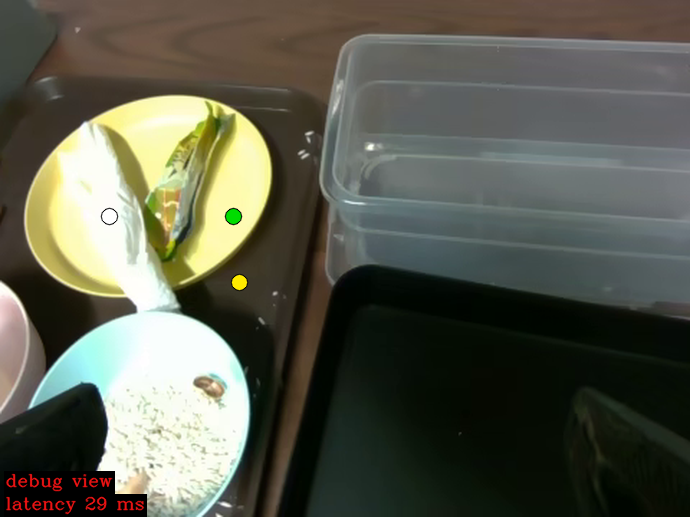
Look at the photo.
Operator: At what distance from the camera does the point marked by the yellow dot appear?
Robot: approximately 32.4 centimetres
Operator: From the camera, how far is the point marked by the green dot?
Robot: approximately 34.0 centimetres
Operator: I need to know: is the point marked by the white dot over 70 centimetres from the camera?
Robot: no
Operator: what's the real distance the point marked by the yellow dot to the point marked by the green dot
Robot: approximately 5.1 centimetres
